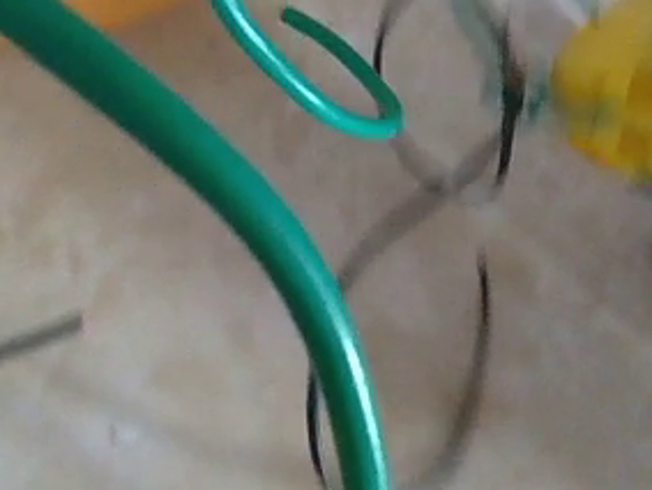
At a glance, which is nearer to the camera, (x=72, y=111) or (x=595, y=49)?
(x=595, y=49)

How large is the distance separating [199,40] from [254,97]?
3.0cm

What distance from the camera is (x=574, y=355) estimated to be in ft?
1.164

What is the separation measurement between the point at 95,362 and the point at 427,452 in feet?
0.361

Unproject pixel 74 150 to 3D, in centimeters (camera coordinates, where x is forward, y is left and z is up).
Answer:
(28.8, 7.8, 3.0)

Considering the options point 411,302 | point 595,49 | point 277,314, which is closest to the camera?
point 595,49

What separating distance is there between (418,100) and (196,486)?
0.206m

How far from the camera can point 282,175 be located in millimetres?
327

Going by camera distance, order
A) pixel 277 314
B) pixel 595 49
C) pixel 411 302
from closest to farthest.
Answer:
pixel 595 49
pixel 277 314
pixel 411 302

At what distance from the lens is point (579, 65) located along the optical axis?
0.246 metres

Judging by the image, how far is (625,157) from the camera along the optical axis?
0.255 meters

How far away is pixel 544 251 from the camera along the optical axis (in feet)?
1.245

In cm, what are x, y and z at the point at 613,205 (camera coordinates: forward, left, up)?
(42.5, -13.7, 1.9)

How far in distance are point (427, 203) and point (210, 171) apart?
0.308 m

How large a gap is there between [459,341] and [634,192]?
16.5 cm

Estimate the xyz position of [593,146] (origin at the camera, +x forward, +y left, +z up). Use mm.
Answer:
(256, -76, 28)

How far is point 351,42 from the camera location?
0.389 metres

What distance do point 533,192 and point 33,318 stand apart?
23.0 centimetres

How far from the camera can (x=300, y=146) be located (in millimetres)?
340

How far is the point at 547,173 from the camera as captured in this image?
0.410 meters

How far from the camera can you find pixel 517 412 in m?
0.322

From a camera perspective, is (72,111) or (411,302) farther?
(411,302)
